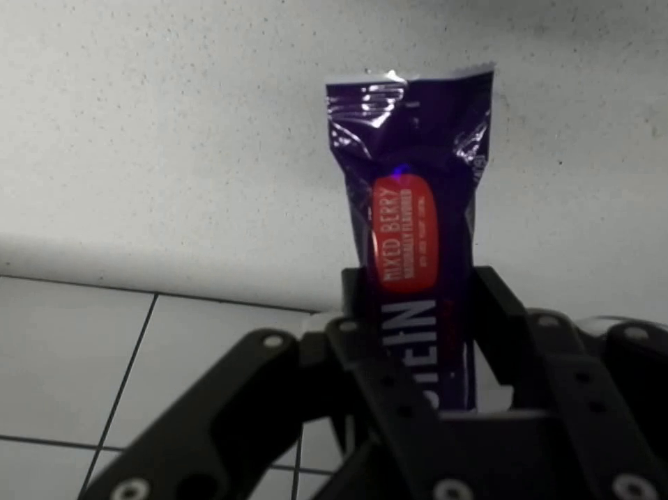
[request] Any idea how wide the red label is, in centimetres? Return JSON.
[reply] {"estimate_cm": 1.9}
[request] Need the red label's length. Answer in centimetres. Return JSON.
[reply] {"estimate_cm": 3.5}
[request] Can you tell how far the red label is from the camera, in centimetres? Return JSON.
[reply] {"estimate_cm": 14.7}
